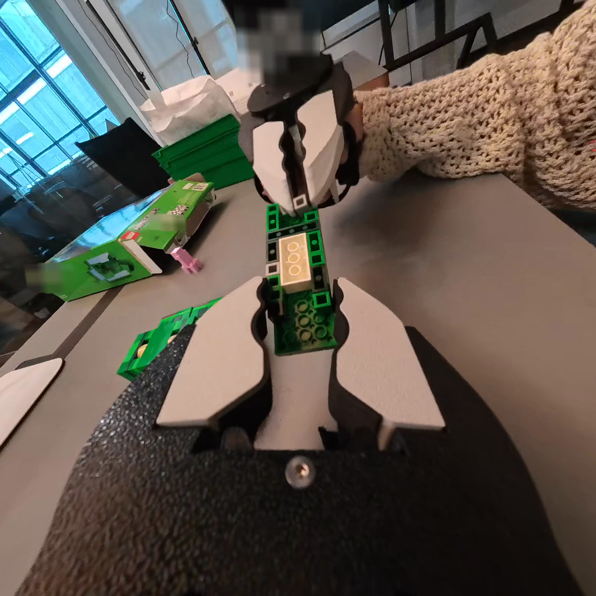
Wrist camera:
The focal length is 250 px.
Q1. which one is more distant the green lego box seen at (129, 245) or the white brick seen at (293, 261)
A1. the green lego box

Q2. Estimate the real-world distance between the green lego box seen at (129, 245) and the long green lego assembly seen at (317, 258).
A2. 36.2 cm

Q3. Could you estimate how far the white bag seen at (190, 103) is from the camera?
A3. 49.0 cm

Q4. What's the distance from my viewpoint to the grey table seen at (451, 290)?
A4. 18.0 cm

